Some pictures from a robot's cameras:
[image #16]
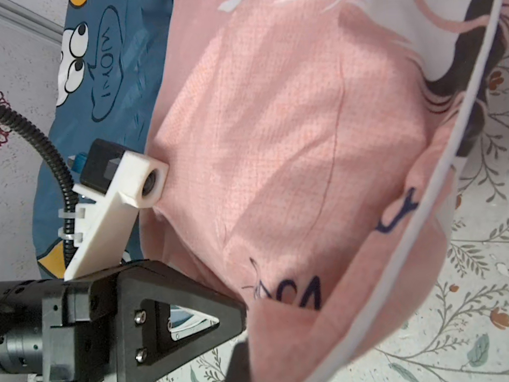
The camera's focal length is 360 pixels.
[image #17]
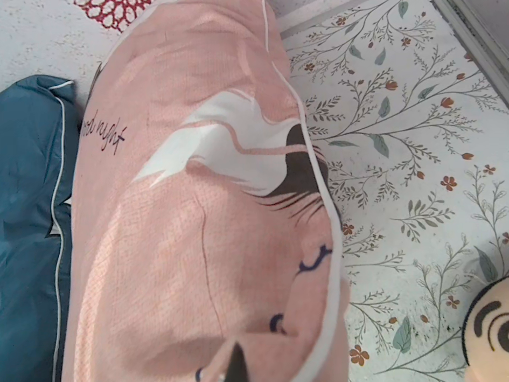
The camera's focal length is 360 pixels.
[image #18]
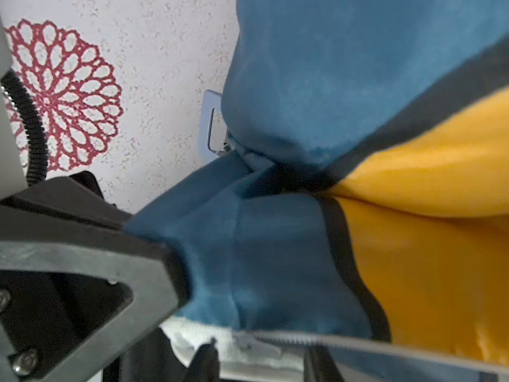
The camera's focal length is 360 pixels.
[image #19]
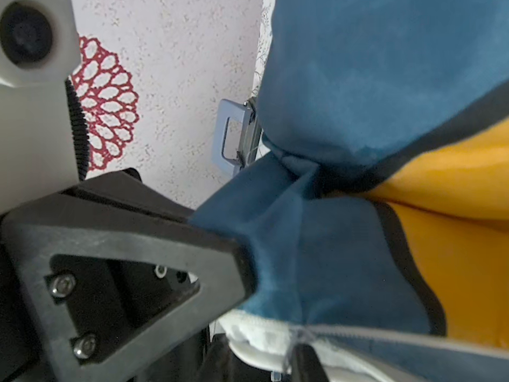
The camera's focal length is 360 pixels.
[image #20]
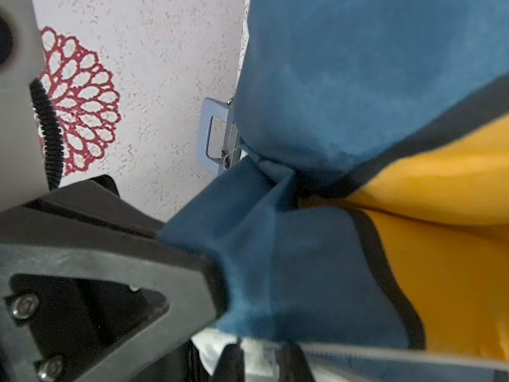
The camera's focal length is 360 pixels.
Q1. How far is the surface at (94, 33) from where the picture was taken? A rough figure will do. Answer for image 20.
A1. about 51 cm

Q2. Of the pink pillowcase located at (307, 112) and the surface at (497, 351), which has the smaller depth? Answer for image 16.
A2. the pink pillowcase located at (307, 112)

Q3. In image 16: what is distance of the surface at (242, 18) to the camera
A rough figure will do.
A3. about 20 cm

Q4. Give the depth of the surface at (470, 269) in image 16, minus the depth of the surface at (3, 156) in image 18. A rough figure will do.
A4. 13 cm

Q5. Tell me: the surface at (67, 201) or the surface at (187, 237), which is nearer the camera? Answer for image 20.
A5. the surface at (187, 237)

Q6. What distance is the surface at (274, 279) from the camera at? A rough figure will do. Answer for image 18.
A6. about 10 cm

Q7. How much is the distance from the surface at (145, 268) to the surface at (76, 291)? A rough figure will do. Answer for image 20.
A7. about 4 cm

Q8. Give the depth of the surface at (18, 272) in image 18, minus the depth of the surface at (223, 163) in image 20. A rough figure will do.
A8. -41 cm

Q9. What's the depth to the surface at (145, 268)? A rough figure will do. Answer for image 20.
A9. about 10 cm

